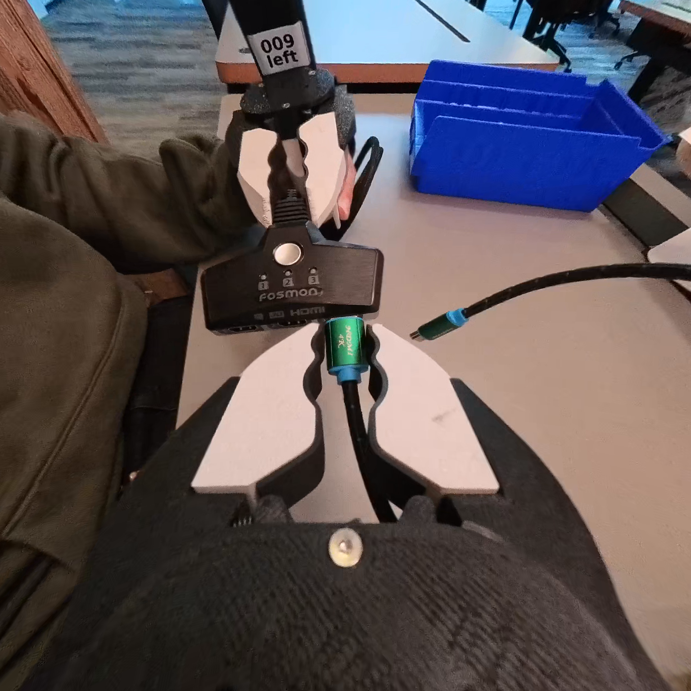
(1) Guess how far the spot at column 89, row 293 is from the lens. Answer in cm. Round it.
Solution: 25 cm.
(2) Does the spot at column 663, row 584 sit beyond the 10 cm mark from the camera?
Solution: Yes.
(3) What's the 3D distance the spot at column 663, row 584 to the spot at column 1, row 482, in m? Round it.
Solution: 0.44 m.
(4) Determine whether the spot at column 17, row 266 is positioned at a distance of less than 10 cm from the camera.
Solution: No.
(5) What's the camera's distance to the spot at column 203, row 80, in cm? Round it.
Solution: 247 cm.
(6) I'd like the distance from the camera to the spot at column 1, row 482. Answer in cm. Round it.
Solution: 17 cm.
